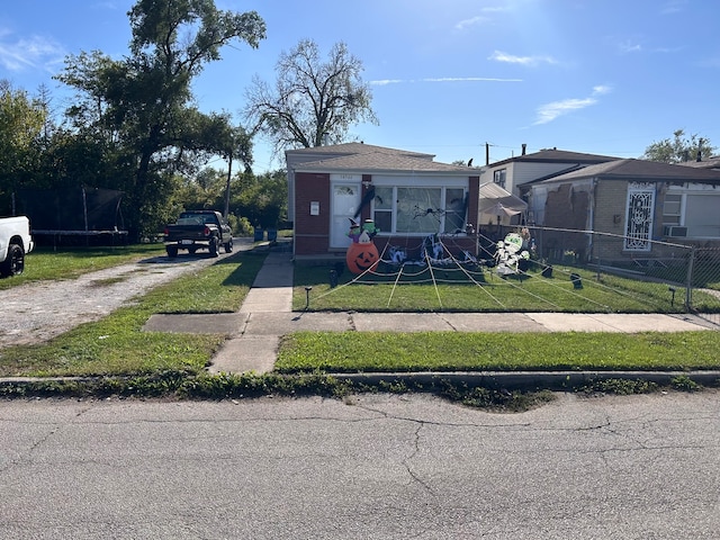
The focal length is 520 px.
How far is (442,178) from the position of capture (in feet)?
53.3

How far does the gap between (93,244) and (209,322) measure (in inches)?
722

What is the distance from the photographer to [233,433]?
4418 millimetres

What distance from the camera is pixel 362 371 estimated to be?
19.1 feet

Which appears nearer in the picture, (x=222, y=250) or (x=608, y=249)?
(x=608, y=249)

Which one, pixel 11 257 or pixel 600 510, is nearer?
pixel 600 510

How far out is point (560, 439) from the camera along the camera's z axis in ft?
14.4

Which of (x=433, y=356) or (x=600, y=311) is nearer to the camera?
(x=433, y=356)

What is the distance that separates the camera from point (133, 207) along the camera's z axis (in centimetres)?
2886

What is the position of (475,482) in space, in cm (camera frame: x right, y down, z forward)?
(81, 150, 365)

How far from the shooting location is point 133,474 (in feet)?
12.1

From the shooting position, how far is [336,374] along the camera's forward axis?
5730mm

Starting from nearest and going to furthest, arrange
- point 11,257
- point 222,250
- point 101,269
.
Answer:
point 11,257 → point 101,269 → point 222,250

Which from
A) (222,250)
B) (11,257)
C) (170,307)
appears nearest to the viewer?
(170,307)

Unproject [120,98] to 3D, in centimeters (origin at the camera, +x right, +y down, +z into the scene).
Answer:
(-1297, -931, 2805)

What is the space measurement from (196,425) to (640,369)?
498 cm

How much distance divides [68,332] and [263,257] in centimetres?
1213

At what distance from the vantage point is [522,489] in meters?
3.55

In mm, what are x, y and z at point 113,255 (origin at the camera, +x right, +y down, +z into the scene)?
(-9636, -549, 20172)

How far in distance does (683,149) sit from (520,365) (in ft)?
225

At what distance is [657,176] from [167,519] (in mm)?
19227

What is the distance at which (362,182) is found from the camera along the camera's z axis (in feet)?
52.5

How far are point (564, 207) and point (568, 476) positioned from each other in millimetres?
18470
